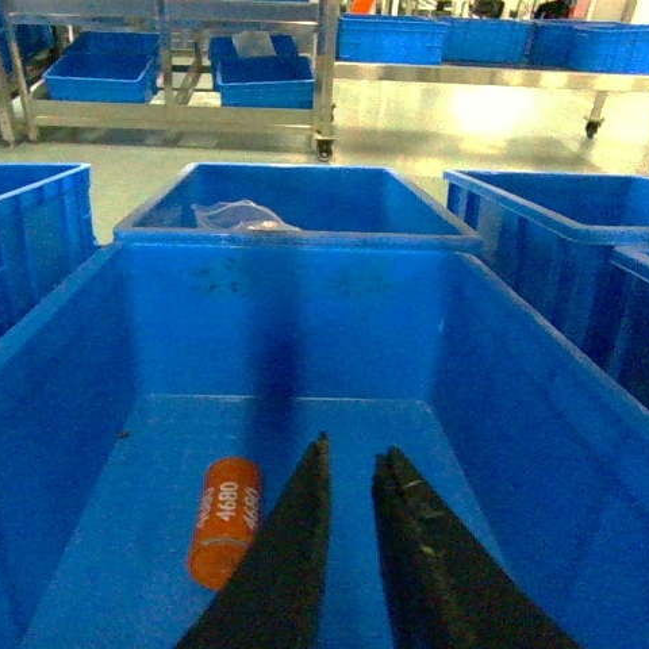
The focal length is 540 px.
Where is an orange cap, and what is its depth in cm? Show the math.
Pixel: (223, 519)
Edges: (212, 590), (240, 457)
Apparent size = √((240 - 212)² + (590 - 457)²) = 136 px
Real size ≈ 8.8 cm
Depth = focal length · real size / apparent size = 540 · 8.8 / 136 = 34.9 cm
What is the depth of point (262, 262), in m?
0.49
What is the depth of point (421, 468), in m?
0.46
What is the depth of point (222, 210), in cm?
73.2
